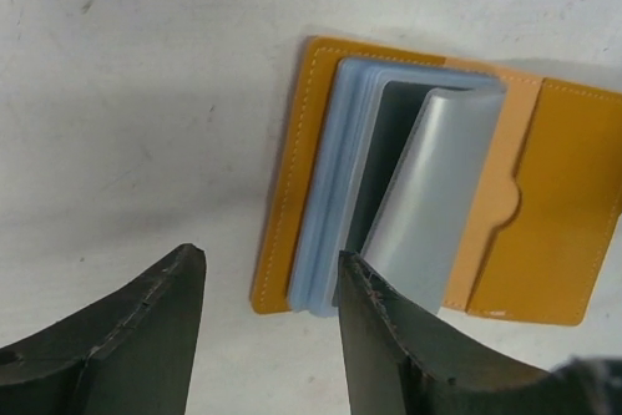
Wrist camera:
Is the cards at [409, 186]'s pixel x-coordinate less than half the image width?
no
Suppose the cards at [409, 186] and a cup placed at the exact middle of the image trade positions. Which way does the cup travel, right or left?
right
